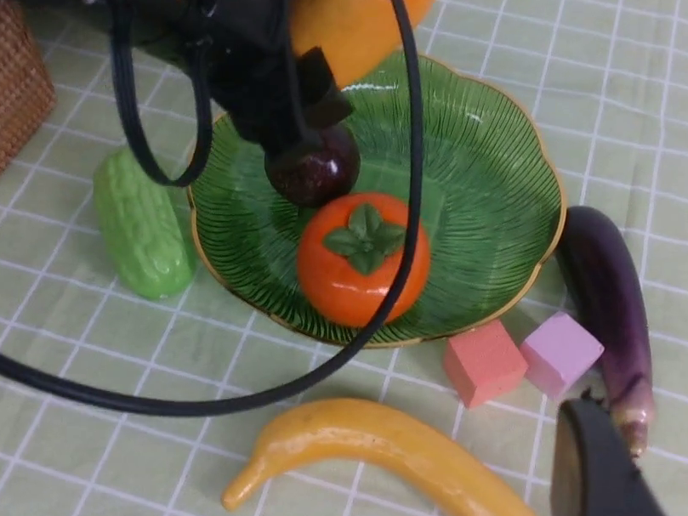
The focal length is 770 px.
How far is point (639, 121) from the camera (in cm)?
60.6
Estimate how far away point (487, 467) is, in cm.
42.9
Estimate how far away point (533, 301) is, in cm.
51.6
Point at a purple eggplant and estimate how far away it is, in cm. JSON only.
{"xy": [593, 249], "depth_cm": 49.5}
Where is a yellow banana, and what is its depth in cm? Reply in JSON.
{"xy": [347, 428], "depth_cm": 43.1}
